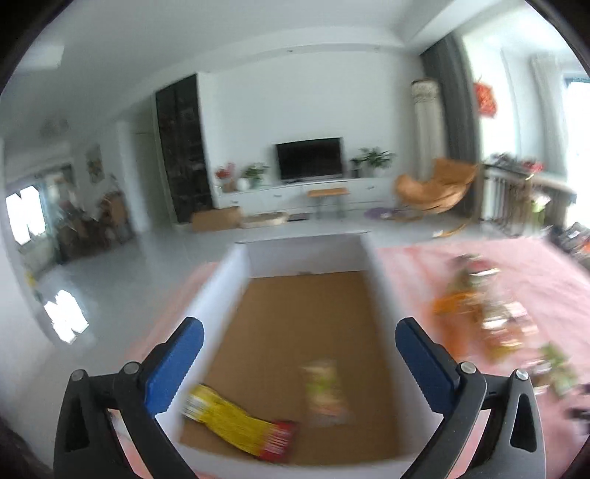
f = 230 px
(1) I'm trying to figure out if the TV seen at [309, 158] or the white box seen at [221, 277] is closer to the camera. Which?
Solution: the white box
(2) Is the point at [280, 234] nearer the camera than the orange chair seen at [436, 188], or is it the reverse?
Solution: the orange chair seen at [436, 188]
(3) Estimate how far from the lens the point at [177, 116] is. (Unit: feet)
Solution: 8.1 feet
